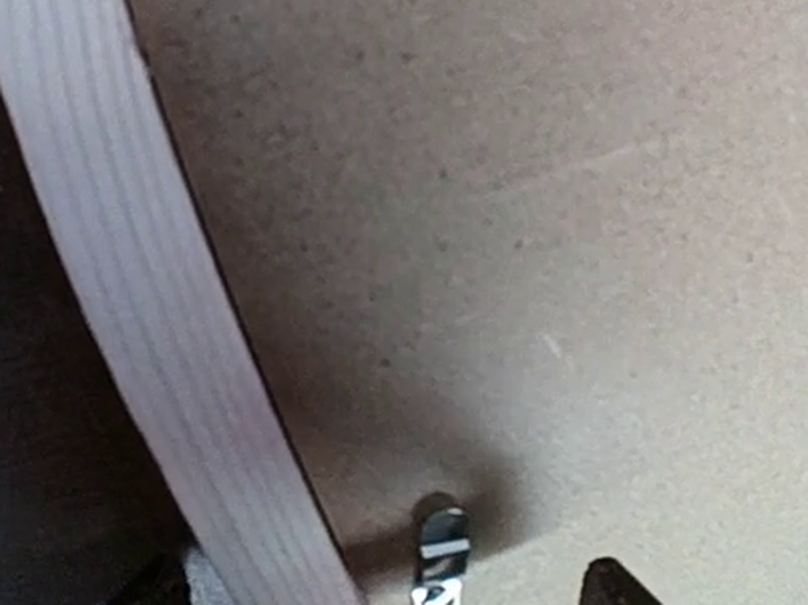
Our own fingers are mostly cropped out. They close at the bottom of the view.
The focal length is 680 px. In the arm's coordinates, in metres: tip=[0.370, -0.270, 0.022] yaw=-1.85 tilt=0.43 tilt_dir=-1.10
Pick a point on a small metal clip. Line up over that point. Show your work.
Small metal clip: at (441, 549)
Going straight down, the gripper lands at: (359, 541)
Error right in the image ≈ 0.016 m
Error up in the image ≈ -0.005 m
Image right, in the arm's axes = (cos(yaw), sin(yaw)) = (cos(-1.85), sin(-1.85)) = (-0.276, -0.961)
Image up, in the arm's axes = (-sin(yaw), cos(yaw)) = (0.961, -0.276)
Move = error right × image right + error up × image up = 0.016 × (-0.276, -0.961) + (-0.005) × (0.961, -0.276) = (-0.009, -0.014) m
New position = tip + move = (0.370, -0.270) + (-0.009, -0.014) = (0.361, -0.284) m
Distance to move = √((-0.009)² + (-0.014)²) = 0.017 m
Already lined up (within 0.02 m)? 0.017 < 0.02, so yes
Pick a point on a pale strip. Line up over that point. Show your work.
Pale strip: at (103, 187)
Going straight down, the gripper lands at: (359, 541)
Error right in the image ≈ -0.036 m
Error up in the image ≈ 0.063 m
Image right, in the arm's axes = (cos(yaw), sin(yaw)) = (cos(-1.85), sin(-1.85)) = (-0.276, -0.961)
Image up, in the arm's axes = (-sin(yaw), cos(yaw)) = (0.961, -0.276)
Move = error right × image right + error up × image up = -0.036 × (-0.276, -0.961) + 0.063 × (0.961, -0.276) = (0.070, 0.017) m
New position = tip + move = (0.370, -0.270) + (0.070, 0.017) = (0.440, -0.253) m
Distance to move = √(0.070² + 0.017²) = 0.072 m
Already lined up (within 0.02 m)? 0.072 ≥ 0.02, so no
